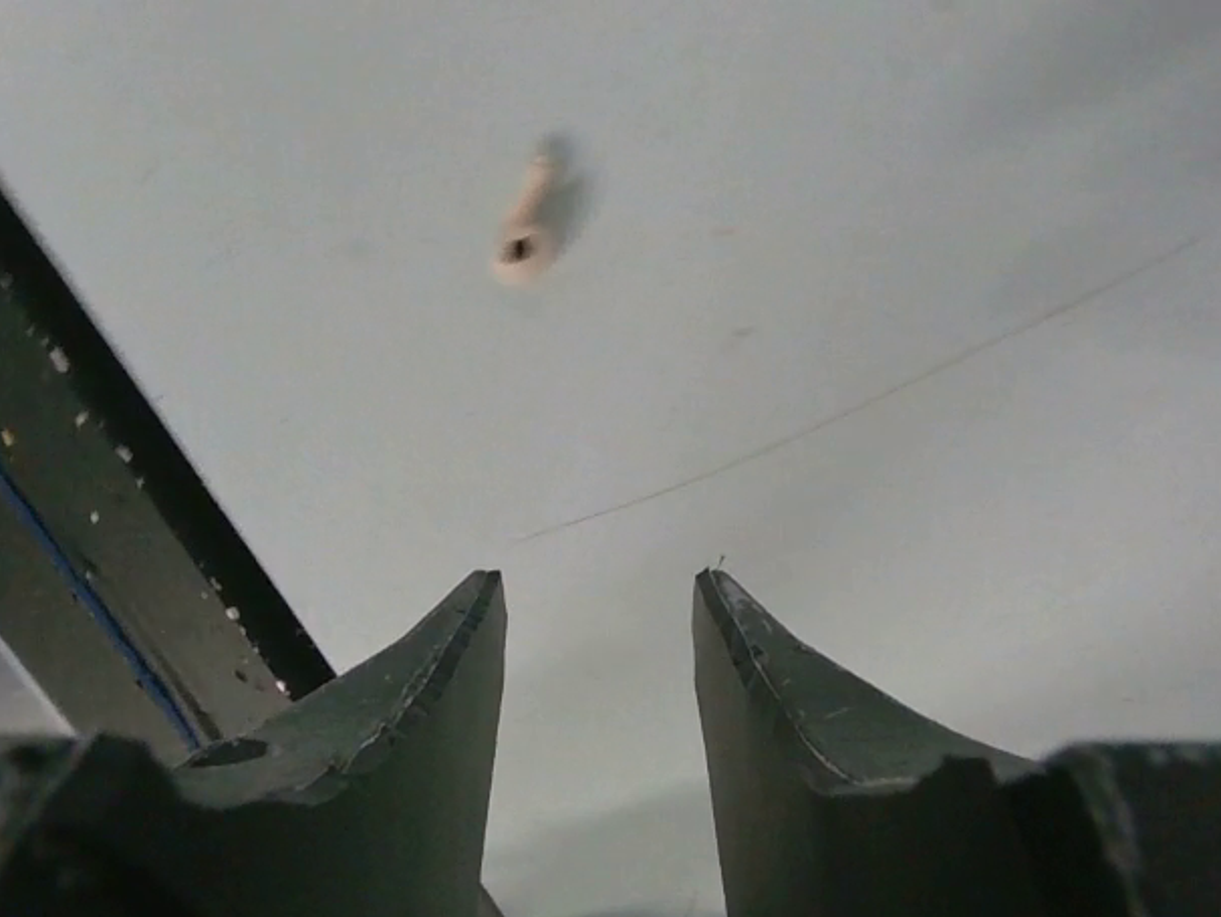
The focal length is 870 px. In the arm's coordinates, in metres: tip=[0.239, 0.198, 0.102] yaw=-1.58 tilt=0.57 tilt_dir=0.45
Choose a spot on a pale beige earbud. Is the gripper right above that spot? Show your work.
Pale beige earbud: pixel (526, 250)
Where the gripper would land: (694, 430)
Error right in the picture ≈ -0.045 m
Error up in the picture ≈ 0.045 m
Picture right, in the arm's axes = (cos(yaw), sin(yaw)) = (cos(-1.58), sin(-1.58)) = (-0.009, -1.000)
Picture up, in the arm's axes = (-sin(yaw), cos(yaw)) = (1.000, -0.009)
Move = error right × picture right + error up × picture up = -0.045 × (-0.009, -1.000) + 0.045 × (1.000, -0.009) = (0.045, 0.045) m
Target = tip + move = (0.239, 0.198) + (0.045, 0.045) = (0.284, 0.243) m
Distance to move = √(0.045² + 0.045²) = 0.064 m
Lined up (within 0.02 m)? 0.064 ≥ 0.02, so no
